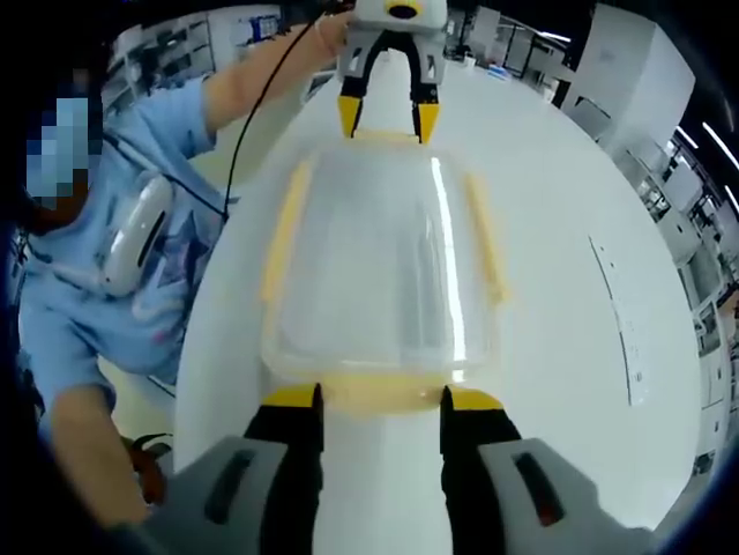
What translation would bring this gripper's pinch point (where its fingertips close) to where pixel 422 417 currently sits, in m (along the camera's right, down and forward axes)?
(0.020, 0.060, 0.053)

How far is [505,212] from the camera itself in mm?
311

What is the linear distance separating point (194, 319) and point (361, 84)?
0.292 metres

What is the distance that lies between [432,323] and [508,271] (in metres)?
0.126

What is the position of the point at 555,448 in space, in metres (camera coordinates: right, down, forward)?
(0.181, 0.176, 0.161)

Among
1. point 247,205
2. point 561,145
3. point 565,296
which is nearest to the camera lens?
point 565,296

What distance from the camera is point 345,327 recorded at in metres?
0.211

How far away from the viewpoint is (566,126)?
681 mm

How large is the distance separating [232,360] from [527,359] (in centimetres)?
29.1

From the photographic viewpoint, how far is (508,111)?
581mm

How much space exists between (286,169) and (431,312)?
0.971 feet

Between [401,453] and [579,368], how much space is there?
0.223 m

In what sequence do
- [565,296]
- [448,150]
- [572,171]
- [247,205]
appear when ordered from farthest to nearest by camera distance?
[572,171]
[448,150]
[247,205]
[565,296]

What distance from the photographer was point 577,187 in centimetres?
39.4

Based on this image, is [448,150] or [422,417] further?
[448,150]

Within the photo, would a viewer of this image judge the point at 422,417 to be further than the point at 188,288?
No

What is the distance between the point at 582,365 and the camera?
20.6 cm

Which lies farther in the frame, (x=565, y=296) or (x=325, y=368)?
(x=565, y=296)

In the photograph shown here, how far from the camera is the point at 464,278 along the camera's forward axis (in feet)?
0.763

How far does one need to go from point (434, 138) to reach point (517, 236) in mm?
250

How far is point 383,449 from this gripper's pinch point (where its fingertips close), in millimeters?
92

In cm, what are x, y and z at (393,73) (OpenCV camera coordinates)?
(3.3, -79.2, 67.7)

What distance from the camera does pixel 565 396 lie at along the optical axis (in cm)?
18.9

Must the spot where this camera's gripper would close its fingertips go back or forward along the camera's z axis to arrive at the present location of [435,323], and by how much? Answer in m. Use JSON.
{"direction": "forward", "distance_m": 0.082}

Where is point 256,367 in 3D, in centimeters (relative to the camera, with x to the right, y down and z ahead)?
(-11.6, 7.8, 18.9)

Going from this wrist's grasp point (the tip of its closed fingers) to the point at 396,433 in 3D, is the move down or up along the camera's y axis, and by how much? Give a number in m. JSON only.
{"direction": "down", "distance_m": 0.071}

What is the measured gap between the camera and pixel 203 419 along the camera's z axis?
0.510ft
